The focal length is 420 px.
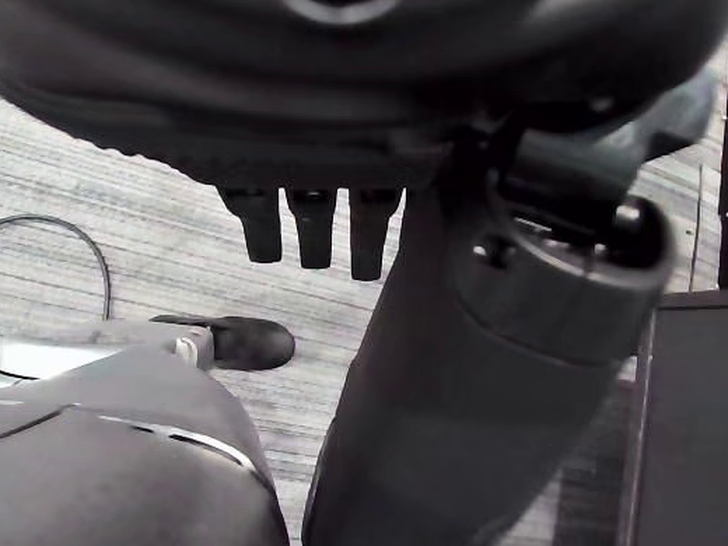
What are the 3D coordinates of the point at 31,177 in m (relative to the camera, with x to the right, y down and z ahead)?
(-0.444, -0.128, 0.557)

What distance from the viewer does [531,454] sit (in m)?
0.09

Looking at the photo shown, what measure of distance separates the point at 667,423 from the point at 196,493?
1.625 feet

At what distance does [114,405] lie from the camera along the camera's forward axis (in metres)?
0.12

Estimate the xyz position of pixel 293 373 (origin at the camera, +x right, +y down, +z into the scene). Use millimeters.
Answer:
(-106, 151, 633)

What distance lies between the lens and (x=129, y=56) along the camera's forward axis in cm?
5.0

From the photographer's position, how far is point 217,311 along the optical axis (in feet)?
2.00

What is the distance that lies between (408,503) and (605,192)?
0.09m

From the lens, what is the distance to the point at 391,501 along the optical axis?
0.357 feet

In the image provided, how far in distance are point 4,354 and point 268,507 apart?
0.606 feet

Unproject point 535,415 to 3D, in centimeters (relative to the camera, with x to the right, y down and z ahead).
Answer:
(3.2, 2.7, 8.0)

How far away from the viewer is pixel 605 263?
63mm

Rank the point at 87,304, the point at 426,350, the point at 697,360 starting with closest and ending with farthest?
the point at 426,350
the point at 697,360
the point at 87,304

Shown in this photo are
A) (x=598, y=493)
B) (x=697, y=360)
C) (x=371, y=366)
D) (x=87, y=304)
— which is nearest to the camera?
(x=371, y=366)

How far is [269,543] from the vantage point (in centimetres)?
10.2

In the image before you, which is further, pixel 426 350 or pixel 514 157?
pixel 426 350

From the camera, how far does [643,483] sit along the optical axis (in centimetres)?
44.5

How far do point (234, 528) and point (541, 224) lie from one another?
0.09 meters

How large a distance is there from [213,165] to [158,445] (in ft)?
0.24

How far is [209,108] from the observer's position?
0.06 meters

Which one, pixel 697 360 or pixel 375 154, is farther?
pixel 697 360

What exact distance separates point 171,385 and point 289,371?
496 millimetres

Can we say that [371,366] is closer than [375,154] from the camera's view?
No
